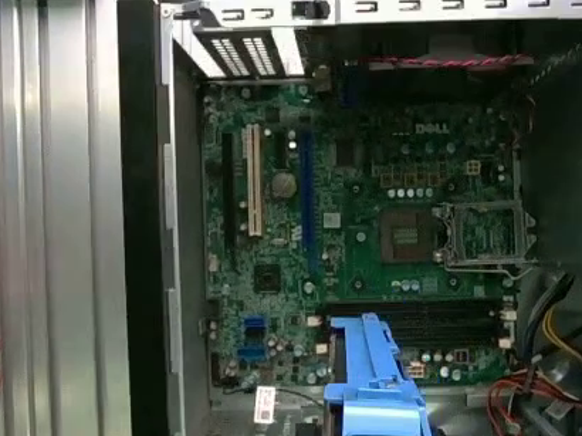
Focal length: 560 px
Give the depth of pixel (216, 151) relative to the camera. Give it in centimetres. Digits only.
44.8
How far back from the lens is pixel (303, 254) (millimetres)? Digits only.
441
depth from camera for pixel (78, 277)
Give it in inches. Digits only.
18.8
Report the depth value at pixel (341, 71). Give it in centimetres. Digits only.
37.9
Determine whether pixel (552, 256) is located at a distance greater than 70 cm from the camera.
no
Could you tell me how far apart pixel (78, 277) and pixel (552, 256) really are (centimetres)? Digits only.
37.1
